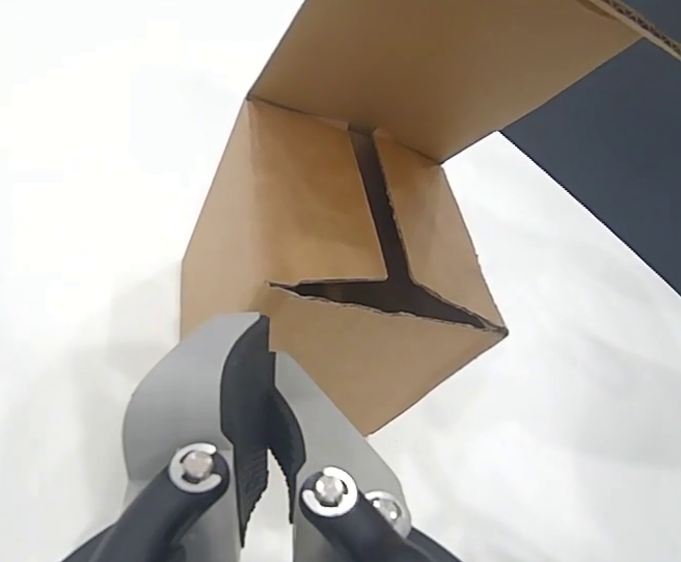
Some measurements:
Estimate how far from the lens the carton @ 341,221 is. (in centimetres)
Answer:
It's about 14.3 cm away.
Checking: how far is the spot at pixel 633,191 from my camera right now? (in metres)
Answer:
Around 0.989 m.
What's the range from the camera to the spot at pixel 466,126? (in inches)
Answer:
6.9 in from the camera.
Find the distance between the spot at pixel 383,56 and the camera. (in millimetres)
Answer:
About 151 mm.
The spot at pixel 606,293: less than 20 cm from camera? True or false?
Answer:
false
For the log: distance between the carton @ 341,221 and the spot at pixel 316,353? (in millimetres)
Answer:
Approximately 37 mm.
